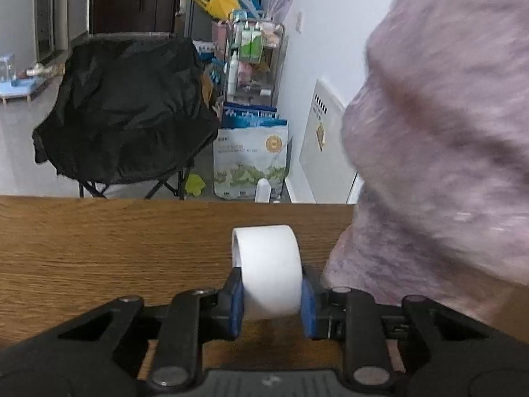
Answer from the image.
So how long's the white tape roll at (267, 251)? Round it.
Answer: about 4 centimetres
